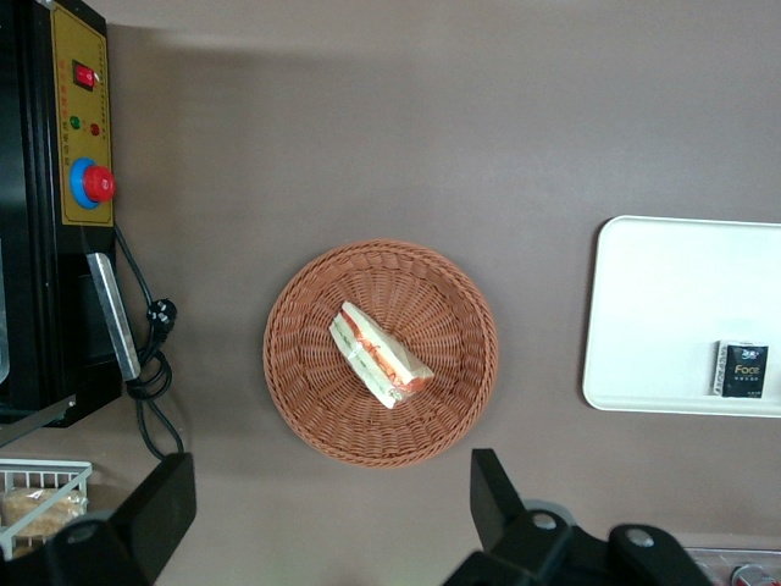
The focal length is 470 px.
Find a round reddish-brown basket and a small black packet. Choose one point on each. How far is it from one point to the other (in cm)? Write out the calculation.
Round reddish-brown basket: pixel (306, 391), depth ~ 63.2 cm
Small black packet: pixel (741, 369), depth ~ 63.0 cm
Gap in the image plane ~ 58.3 cm
Depth gap = 63.2 - 63.0 = 0.2 cm
Distance = sqrt(gap in the image plane**2 + depth gap**2) = sqrt(58.3**2 + 0.2**2) = 58.3 cm
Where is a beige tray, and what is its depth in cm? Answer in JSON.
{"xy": [659, 318], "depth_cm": 64.2}
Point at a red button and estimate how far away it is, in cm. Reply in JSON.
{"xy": [92, 183], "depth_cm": 53.5}
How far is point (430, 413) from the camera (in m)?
0.64
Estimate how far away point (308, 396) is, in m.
0.63
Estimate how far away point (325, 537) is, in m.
0.69
